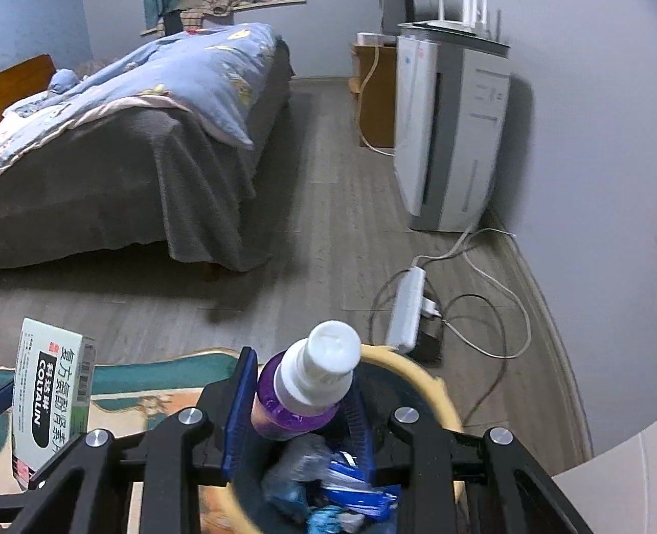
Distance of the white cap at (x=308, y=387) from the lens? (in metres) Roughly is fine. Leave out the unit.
0.09
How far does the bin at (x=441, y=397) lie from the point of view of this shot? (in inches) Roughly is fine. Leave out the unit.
12
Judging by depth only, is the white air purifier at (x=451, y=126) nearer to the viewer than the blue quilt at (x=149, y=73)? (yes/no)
no
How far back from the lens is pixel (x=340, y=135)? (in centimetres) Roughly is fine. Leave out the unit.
158
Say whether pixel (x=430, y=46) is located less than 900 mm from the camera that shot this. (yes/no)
yes
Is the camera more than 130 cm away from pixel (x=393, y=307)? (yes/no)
no
